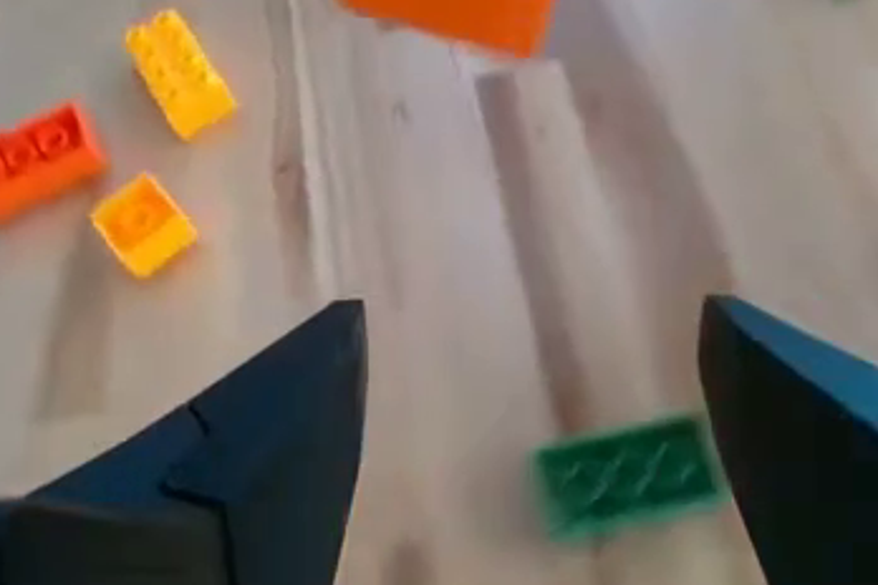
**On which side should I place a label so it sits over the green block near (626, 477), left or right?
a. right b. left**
a.

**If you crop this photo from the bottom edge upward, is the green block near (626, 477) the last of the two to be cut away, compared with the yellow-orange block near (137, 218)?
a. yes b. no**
b.

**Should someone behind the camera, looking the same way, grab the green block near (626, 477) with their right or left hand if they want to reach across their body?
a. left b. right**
a.

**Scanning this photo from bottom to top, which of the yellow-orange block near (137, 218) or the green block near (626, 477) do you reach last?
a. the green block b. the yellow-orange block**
b.

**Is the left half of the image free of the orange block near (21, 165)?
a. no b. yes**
a.

